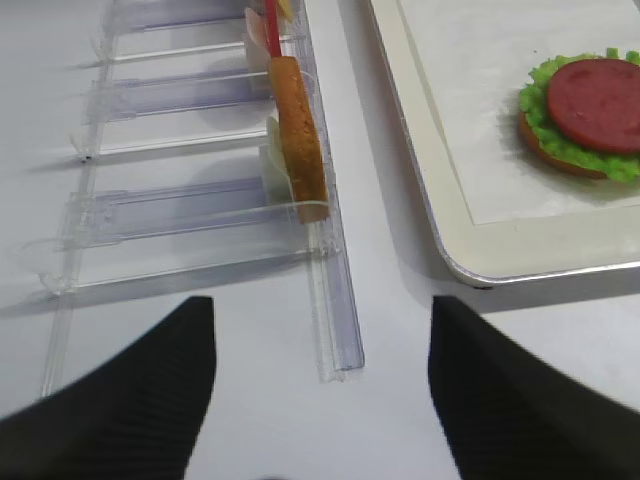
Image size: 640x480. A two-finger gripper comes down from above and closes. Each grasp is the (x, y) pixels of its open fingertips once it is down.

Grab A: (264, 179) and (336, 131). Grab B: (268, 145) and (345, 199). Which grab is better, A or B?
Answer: A

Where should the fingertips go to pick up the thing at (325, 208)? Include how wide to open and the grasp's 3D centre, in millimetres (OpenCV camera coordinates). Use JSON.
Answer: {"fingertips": [[239, 143], [353, 127]], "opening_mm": 66, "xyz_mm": [-14, -47, 279]}

